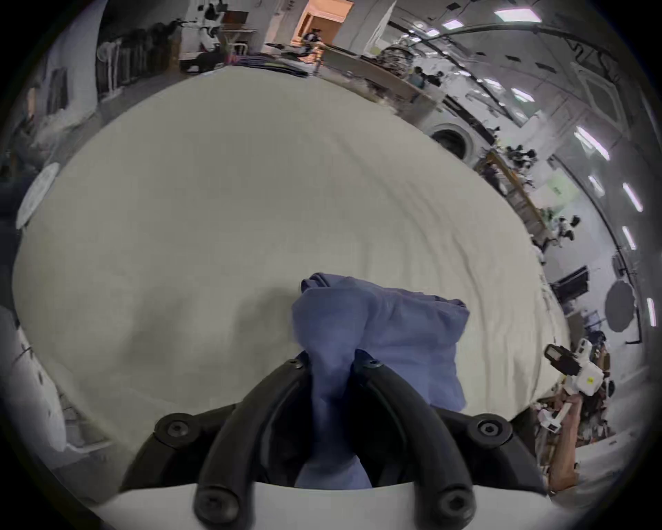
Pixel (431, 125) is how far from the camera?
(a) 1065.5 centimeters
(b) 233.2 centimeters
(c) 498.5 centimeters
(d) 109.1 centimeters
d

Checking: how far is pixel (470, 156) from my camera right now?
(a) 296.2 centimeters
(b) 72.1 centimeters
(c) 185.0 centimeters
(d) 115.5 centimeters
d

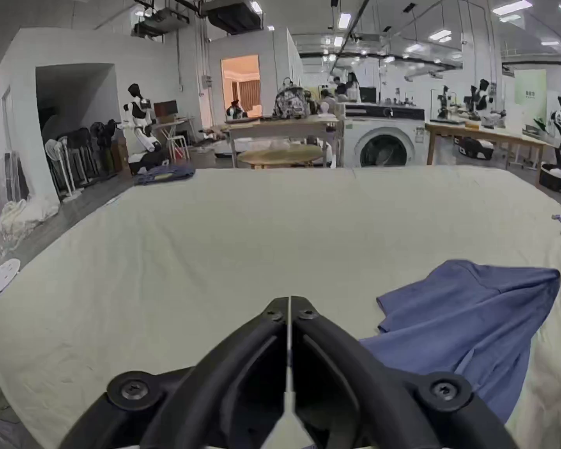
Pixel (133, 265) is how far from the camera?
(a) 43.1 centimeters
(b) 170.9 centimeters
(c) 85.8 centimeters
a

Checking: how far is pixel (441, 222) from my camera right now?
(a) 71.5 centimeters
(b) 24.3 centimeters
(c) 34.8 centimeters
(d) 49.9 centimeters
d

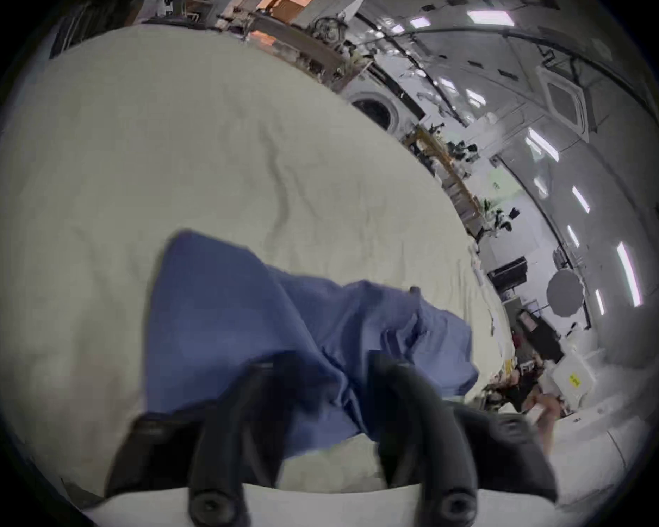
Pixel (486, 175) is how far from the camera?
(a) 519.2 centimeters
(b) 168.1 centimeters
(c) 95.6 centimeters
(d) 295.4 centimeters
b

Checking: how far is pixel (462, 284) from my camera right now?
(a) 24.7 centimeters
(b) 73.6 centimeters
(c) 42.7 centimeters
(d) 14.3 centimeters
c

